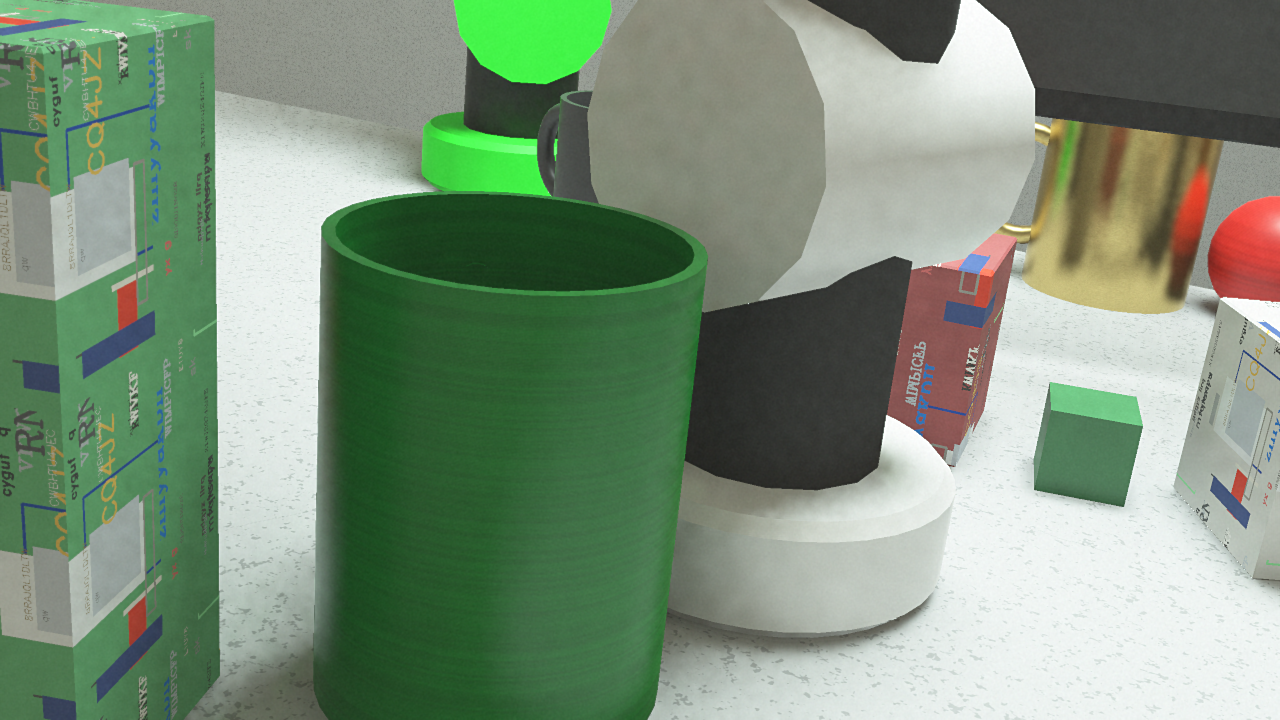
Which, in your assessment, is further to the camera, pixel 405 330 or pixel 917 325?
pixel 917 325

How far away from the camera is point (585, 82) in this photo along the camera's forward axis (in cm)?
354.7

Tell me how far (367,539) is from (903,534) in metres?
0.15

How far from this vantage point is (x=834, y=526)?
360 millimetres

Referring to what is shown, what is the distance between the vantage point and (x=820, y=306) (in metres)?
0.36

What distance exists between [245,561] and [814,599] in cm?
15.7

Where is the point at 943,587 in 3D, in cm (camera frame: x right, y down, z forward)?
(9.0, 6.7, 40.6)

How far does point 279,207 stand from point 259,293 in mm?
153

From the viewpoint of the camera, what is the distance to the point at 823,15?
33.1cm

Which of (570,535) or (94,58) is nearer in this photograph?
(94,58)

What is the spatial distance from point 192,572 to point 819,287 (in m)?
0.17

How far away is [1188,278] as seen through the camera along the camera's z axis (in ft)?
2.35

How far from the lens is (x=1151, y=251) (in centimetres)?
69.6

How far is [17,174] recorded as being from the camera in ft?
0.74

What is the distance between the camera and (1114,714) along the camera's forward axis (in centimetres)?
35.0

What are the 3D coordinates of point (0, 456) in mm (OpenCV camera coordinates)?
(-114, 17, 245)

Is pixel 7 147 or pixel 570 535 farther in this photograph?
pixel 570 535
